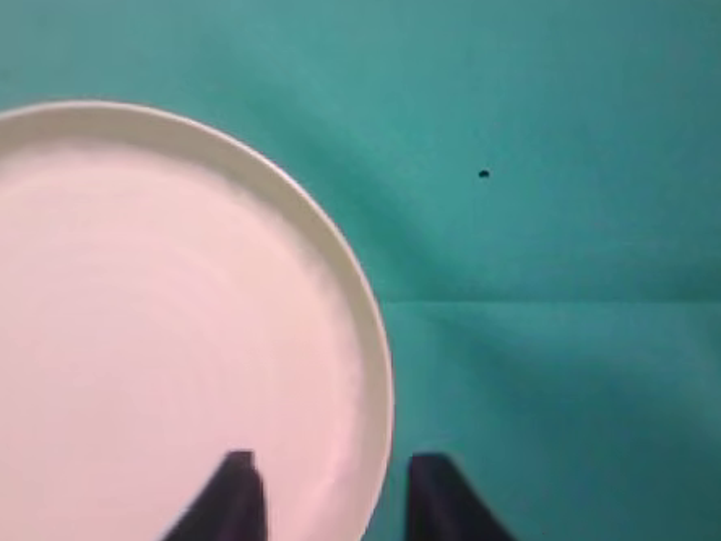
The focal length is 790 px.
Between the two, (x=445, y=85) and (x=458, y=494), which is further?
(x=445, y=85)

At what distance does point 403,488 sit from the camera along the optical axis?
283 millimetres

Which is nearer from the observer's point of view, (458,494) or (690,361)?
(458,494)

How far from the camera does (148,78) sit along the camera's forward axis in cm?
28.5

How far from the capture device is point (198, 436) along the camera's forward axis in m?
0.275

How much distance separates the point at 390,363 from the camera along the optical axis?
26.6 centimetres

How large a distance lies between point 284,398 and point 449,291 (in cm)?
7.0

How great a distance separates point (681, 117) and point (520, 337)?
100mm

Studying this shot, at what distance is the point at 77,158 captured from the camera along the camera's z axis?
279 mm

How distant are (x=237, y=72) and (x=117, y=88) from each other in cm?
4.3

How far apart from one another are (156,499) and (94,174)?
115mm

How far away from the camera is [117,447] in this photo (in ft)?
0.894

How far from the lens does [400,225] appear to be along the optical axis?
289 millimetres

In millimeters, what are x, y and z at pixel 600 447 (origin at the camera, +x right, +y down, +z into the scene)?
(85, 63, 288)

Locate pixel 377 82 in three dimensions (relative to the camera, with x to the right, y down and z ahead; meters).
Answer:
(0.006, -0.069, 0.291)

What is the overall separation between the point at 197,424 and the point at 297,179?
9.4 centimetres

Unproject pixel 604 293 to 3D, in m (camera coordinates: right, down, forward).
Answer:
(0.089, 0.008, 0.292)

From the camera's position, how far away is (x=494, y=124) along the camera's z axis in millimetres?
293

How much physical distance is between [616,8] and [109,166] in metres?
0.193

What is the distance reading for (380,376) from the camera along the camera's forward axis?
0.269 meters

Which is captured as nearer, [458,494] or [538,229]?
[458,494]
